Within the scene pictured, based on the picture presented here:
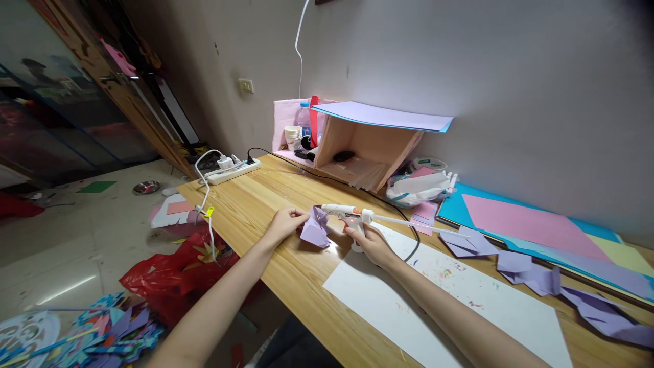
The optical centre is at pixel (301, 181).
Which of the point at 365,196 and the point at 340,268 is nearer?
the point at 340,268

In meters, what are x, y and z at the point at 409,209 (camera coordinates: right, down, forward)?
(0.292, 0.101, 0.434)

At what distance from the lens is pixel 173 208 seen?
936 mm

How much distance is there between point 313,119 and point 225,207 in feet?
1.628

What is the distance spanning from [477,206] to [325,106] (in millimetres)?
822

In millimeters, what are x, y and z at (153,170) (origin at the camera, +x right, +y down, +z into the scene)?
(-1555, -150, 1708)

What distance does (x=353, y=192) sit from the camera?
484 mm

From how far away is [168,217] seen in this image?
90.1 centimetres

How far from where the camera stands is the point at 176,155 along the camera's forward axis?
4.040 ft

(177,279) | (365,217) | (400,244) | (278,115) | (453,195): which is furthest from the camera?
(177,279)

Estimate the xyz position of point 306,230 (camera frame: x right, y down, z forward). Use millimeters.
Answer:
(11, 127, 312)

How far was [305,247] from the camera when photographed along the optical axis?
1.087 ft

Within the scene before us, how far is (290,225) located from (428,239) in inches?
12.21

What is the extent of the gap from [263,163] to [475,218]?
907mm

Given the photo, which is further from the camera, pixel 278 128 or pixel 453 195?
pixel 278 128

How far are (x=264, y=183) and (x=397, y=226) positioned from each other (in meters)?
0.390

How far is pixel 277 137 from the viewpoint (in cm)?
63.6

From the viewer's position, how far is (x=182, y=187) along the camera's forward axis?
0.490 m

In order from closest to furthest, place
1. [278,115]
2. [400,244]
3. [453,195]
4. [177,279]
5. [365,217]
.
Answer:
[365,217]
[400,244]
[453,195]
[278,115]
[177,279]

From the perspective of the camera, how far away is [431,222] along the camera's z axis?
390mm

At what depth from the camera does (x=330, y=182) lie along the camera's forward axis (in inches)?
20.50

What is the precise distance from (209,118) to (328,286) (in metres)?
1.739
